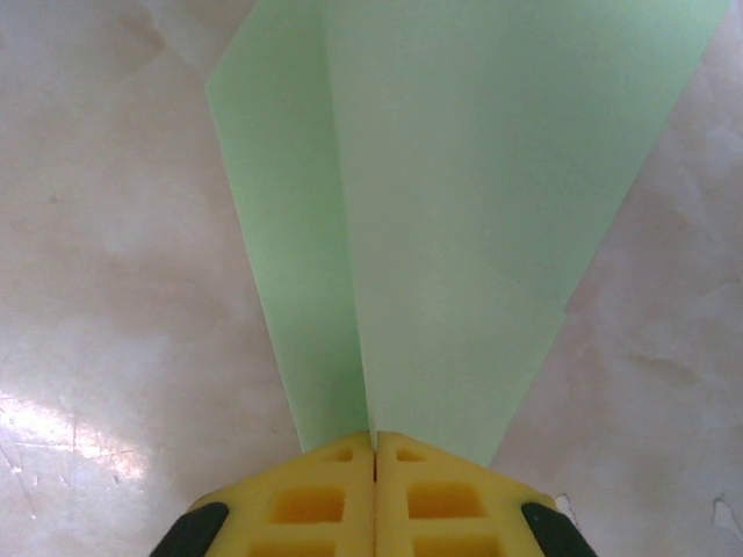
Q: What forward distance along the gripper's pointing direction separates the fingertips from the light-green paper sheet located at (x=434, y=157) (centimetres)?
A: About 4.0 cm along the axis.
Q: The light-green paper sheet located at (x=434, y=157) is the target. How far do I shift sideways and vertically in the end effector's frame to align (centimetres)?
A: You'd move 1.4 cm to the right and 5.3 cm up.
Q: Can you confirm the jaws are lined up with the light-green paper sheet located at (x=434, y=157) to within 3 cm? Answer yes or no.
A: No
